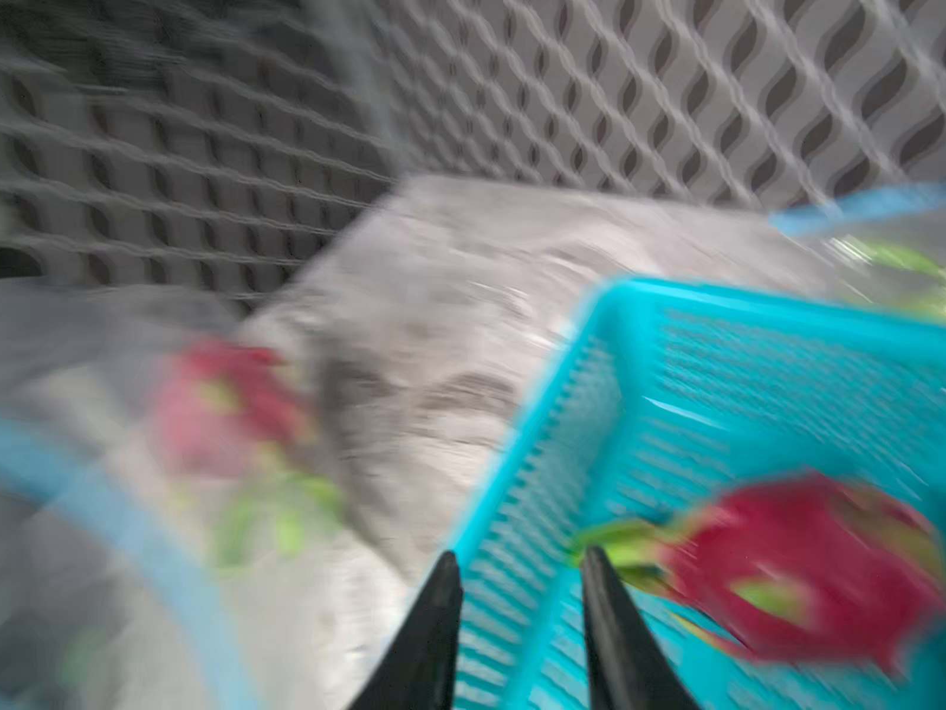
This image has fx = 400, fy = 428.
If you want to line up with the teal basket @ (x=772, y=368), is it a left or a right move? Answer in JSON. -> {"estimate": "right"}
